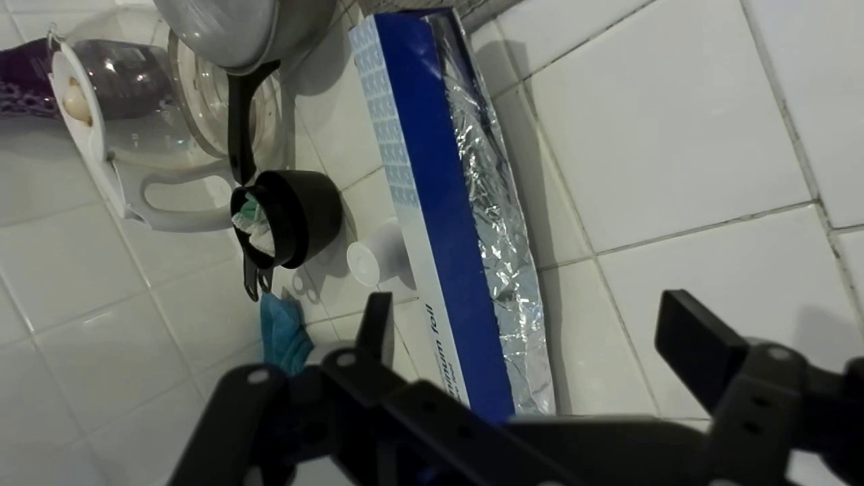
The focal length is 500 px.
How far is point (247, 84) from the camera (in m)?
0.42
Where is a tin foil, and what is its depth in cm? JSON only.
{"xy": [499, 220], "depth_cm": 30.2}
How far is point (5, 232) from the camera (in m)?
0.51
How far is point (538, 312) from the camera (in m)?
0.32
